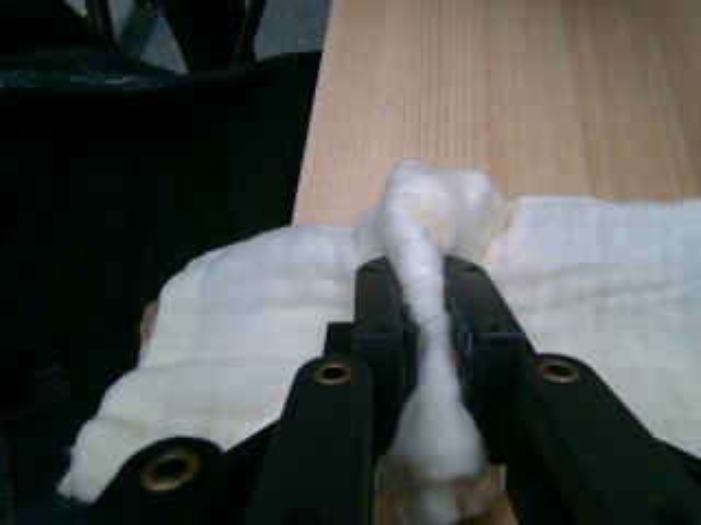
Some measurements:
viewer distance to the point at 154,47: 1.29 meters
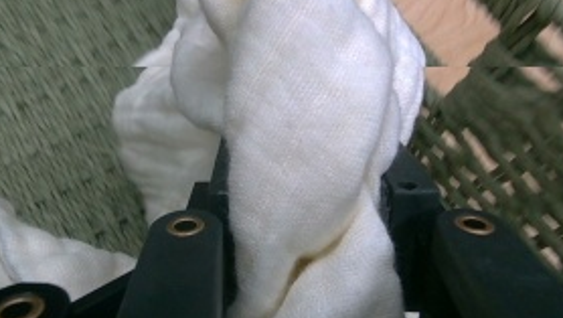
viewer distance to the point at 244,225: 0.08 meters
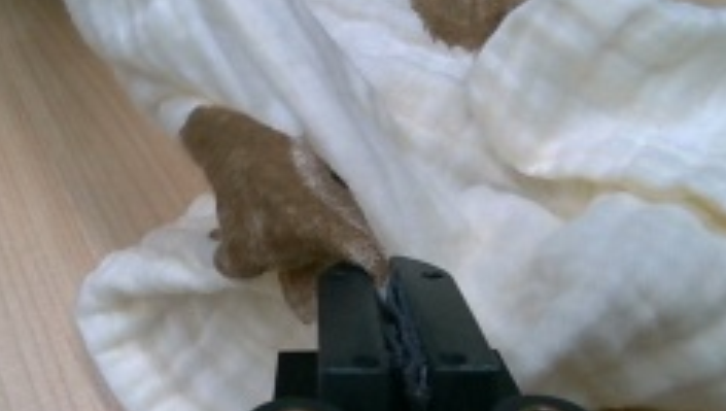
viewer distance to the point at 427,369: 0.07 meters
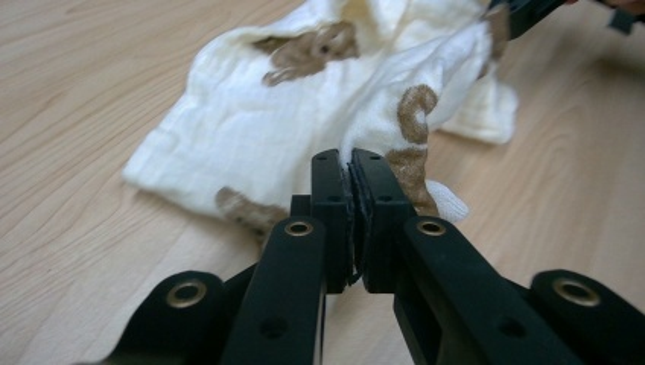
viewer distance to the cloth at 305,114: 0.19 meters
